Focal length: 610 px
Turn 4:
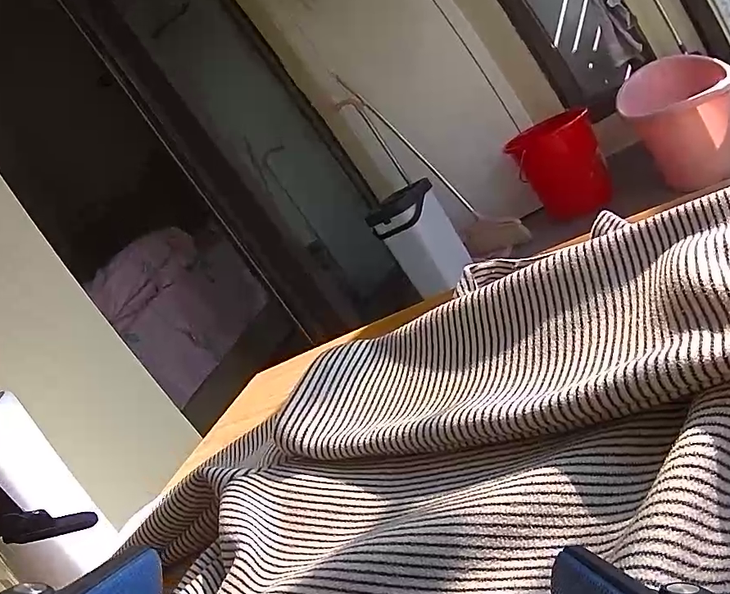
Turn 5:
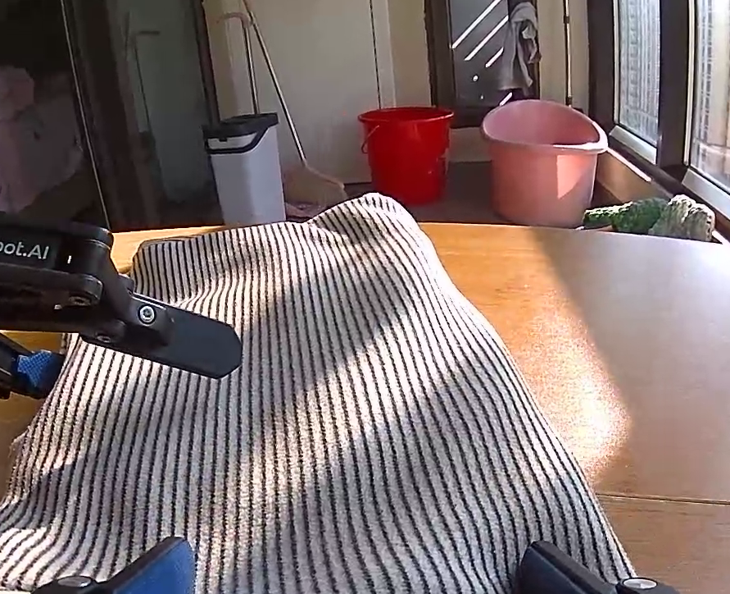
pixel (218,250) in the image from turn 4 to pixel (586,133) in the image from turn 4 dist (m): 1.44
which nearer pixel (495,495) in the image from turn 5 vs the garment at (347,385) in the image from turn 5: pixel (495,495) in the image from turn 5
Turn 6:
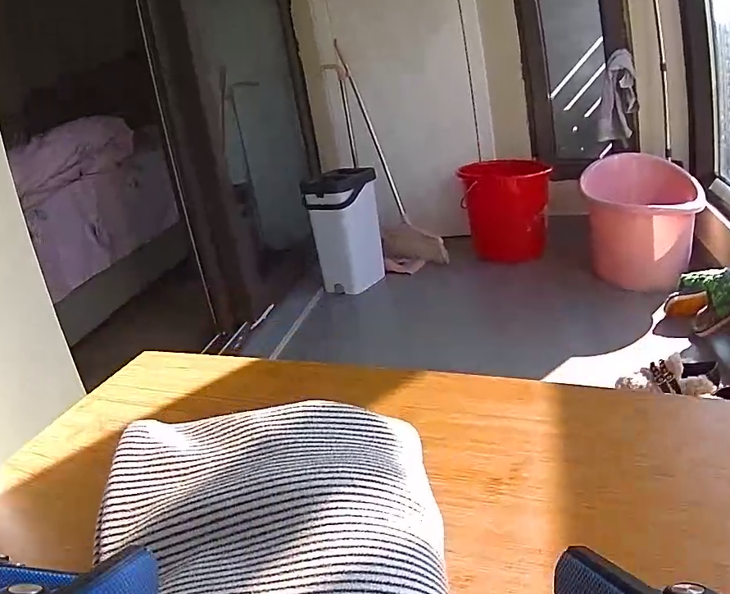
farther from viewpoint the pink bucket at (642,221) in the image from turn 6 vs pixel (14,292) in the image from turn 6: pink bucket at (642,221) in the image from turn 6
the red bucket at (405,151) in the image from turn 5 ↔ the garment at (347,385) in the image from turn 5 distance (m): 1.94
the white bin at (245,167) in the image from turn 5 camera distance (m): 1.87
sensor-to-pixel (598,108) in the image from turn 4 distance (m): 2.19
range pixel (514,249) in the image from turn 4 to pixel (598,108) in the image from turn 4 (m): 0.69
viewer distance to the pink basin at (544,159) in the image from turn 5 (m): 1.80
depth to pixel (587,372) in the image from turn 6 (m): 1.40
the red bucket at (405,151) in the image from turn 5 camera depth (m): 2.08
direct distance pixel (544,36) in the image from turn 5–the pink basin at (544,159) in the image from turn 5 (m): 0.75
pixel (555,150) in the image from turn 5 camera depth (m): 1.77
